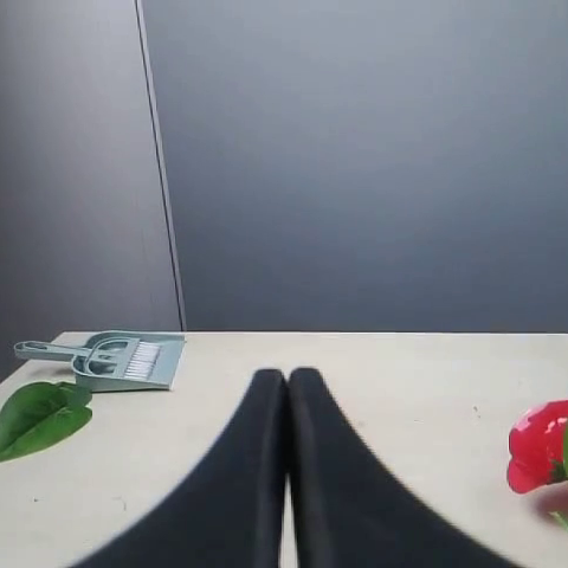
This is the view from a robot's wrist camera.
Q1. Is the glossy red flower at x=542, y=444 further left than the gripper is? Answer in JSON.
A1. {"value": false}

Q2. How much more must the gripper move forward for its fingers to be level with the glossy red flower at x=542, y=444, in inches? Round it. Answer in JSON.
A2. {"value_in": 9}

